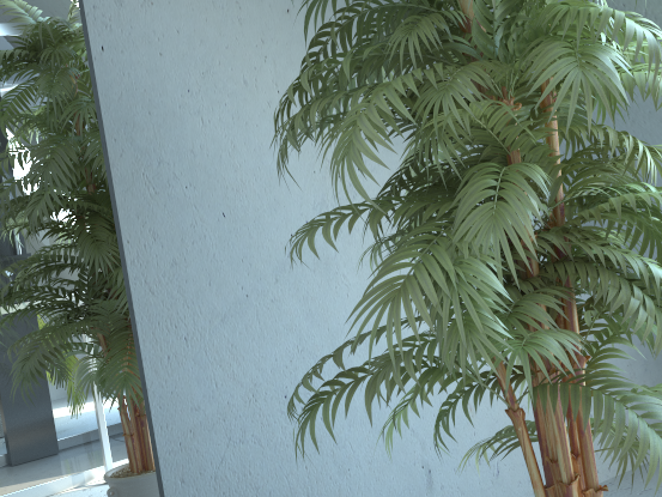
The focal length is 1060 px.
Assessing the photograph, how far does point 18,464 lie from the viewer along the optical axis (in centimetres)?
254

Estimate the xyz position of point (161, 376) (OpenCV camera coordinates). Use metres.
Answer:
(-0.43, 0.32, 2.73)

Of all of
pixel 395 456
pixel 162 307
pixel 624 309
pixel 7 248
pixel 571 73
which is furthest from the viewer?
pixel 395 456

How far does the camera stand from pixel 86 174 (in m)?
2.67

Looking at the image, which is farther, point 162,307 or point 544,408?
point 162,307

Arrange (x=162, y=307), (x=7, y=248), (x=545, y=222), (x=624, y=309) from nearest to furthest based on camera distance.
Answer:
(x=624, y=309) → (x=545, y=222) → (x=7, y=248) → (x=162, y=307)

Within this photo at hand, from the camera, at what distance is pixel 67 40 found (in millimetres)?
2657

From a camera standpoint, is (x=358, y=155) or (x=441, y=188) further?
(x=441, y=188)

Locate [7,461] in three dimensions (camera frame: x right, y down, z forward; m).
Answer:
(-0.74, 0.49, 2.53)

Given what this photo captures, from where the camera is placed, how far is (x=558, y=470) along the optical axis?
201cm

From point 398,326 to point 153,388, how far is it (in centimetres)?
126

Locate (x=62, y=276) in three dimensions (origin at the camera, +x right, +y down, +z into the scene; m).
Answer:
(-0.65, 0.06, 2.62)

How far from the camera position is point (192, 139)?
9.21 ft

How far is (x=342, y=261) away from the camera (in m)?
3.04

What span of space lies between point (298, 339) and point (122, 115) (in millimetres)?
770

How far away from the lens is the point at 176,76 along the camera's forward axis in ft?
9.15

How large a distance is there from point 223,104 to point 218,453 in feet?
3.00

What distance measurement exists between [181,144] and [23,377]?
0.70m

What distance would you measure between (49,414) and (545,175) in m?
1.39

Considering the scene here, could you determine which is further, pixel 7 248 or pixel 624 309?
pixel 7 248

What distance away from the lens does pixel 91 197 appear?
267 centimetres

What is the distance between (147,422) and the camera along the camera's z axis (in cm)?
272

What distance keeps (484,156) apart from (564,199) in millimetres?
215
